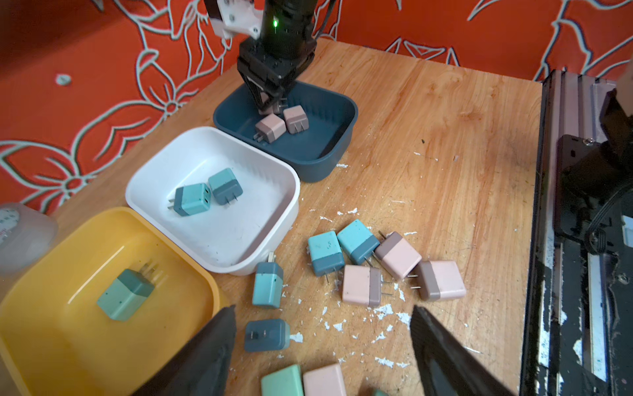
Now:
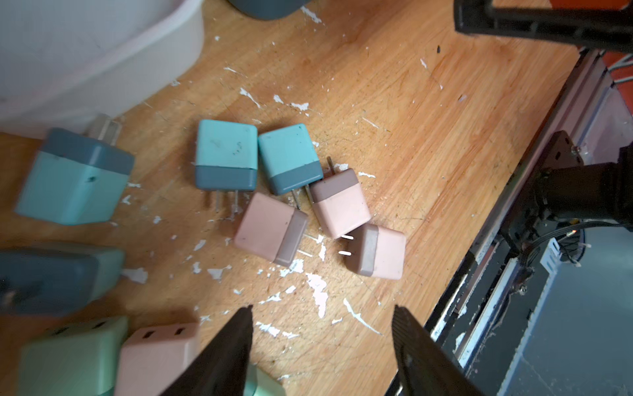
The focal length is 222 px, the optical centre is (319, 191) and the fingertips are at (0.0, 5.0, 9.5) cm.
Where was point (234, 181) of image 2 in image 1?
[333, 262]
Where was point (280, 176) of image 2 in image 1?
[354, 251]
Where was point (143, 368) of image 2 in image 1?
[318, 386]
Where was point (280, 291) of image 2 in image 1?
[382, 330]
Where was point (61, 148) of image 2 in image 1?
[262, 270]
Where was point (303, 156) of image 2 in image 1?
[363, 235]
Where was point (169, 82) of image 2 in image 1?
[289, 228]
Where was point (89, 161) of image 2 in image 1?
[273, 271]
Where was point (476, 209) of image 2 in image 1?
[516, 224]
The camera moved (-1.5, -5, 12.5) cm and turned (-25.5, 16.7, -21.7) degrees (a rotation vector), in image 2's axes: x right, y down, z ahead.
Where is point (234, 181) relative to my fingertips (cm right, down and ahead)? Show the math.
Same point in image 1: (333, 262)
Lens distortion: small, but non-square pixels can throw off triangulation
Depth by eye ≈ 15.6 cm
Right of the camera = (x - centre x) × depth / focal length = (234 - 319) × 15.6 / 222 = -6.0 cm
Down from the camera = (y - centre y) × depth / focal length = (181 - 191) × 15.6 / 222 = -0.7 cm
Offset = (right, down, depth) - fingertips = (-6.0, -0.7, 15.6) - (0.0, 5.0, 9.5) = (-6.0, -5.7, 6.1) cm
Between the fingers? no
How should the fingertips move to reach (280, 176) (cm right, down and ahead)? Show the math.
Same point in image 1: (354, 251)
Lens distortion: small, but non-square pixels can throw off triangulation
Depth by eye ≈ 16.6 cm
Right of the camera = (x - centre x) × depth / focal length = (280 - 319) × 16.6 / 222 = -2.9 cm
Down from the camera = (y - centre y) × depth / focal length = (176 - 191) × 16.6 / 222 = -1.1 cm
Offset = (right, down, depth) - fingertips = (-2.9, -1.1, 16.6) - (0.0, 5.0, 9.5) = (-2.9, -6.1, 7.1) cm
Between the fingers? no
